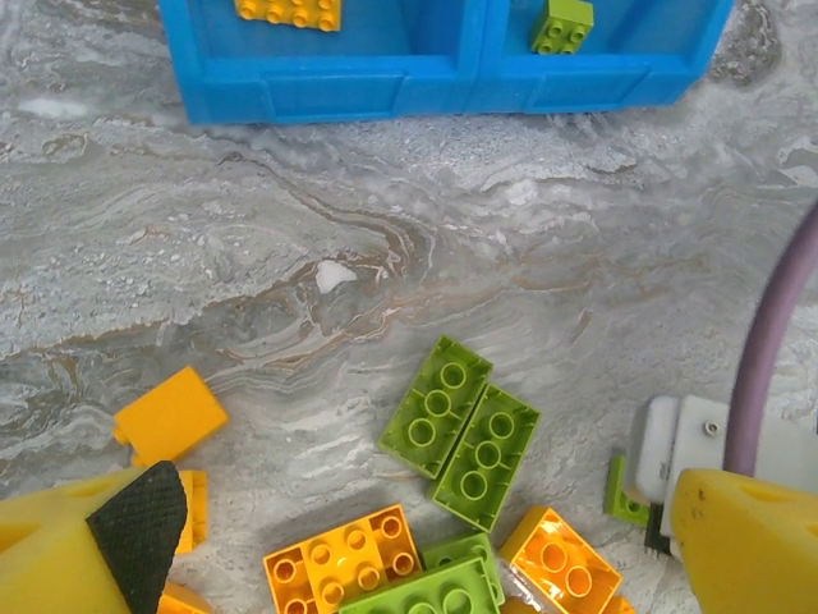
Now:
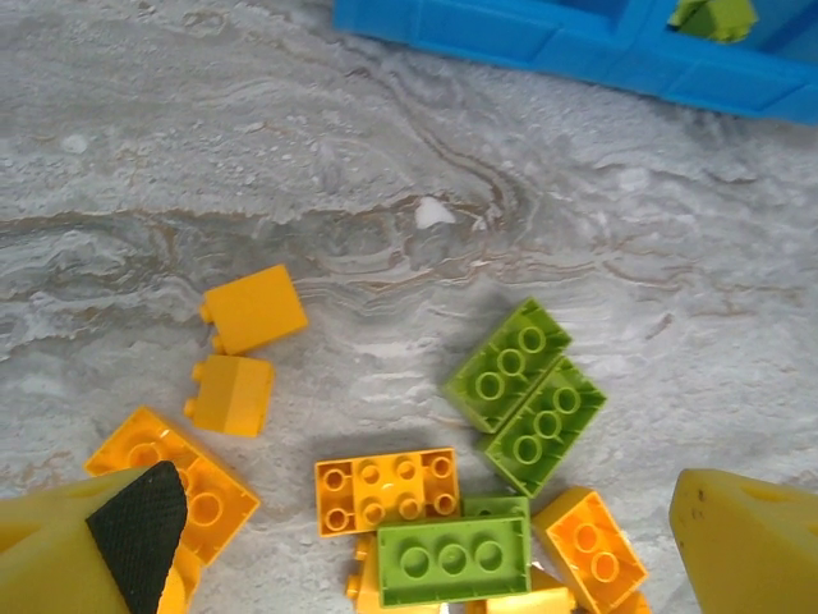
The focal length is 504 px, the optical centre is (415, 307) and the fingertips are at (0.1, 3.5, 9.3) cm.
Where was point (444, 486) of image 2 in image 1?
[399, 545]
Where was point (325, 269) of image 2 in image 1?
[237, 357]
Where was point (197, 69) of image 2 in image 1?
[67, 194]
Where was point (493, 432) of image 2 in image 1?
[436, 478]
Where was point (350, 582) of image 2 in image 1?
out of view
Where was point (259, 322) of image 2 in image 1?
[178, 428]
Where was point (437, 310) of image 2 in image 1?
[358, 368]
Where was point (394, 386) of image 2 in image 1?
[332, 455]
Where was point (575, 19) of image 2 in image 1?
[418, 64]
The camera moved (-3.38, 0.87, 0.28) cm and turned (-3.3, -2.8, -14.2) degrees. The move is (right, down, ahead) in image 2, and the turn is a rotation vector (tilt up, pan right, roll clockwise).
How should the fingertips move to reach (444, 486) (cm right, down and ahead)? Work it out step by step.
Match in image 1: (399, 545)
Lens distortion: small
With the camera's turn undone = (399, 545) rotated by (3.3, 2.8, 14.2) degrees = (371, 502)
Parallax in x = 371 - 444 = -73 px
Pixels from centre = 371 - 415 = -44 px
Depth = (focal length * move right - pixels from centre * move ahead) / parallax = (504 * (-3.38) - (-44) * 0.28) / (-73) = (-1703.52 - (-12.32)) / (-73) = -1691.2 / (-73) = 23.2 cm
Right of the camera = (x - centre x) * depth / focal length = (444 - 415) * 23.2 / 504 = 1.3 cm
Down from the camera = (y - centre y) * depth / focal length = (486 - 307) * 23.2 / 504 = 8.2 cm
From the fingertips = (right, down, depth) - fingertips = (1.3, 8.2, 23.2) - (0.1, 3.5, 9.3) = (1.2, 4.7, 13.9) cm
Between the fingers? no
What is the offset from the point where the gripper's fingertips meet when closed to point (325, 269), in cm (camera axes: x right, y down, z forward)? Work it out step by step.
Match in image 1: (237, 357)
Lens distortion: small
With the camera's turn undone = (237, 357) rotated by (3.3, 2.8, 14.2) degrees = (261, 286)
Parallax in x = 261 - 325 = -64 px
Pixels from centre = 261 - 415 = -154 px
Depth = (focal length * move right - pixels from centre * move ahead) / parallax = (504 * (-3.38) - (-154) * 0.28) / (-64) = (-1703.52 - (-43.12)) / (-64) = -1660.4 / (-64) = 25.9 cm
Right of the camera = (x - centre x) * depth / focal length = (325 - 415) * 25.9 / 504 = -4.6 cm
Down from the camera = (y - centre y) * depth / focal length = (269 - 307) * 25.9 / 504 = -2.0 cm
From the fingertips = (right, down, depth) - fingertips = (-4.6, -2.0, 25.9) - (0.1, 3.5, 9.3) = (-4.7, -5.5, 16.6) cm
Between the fingers? no
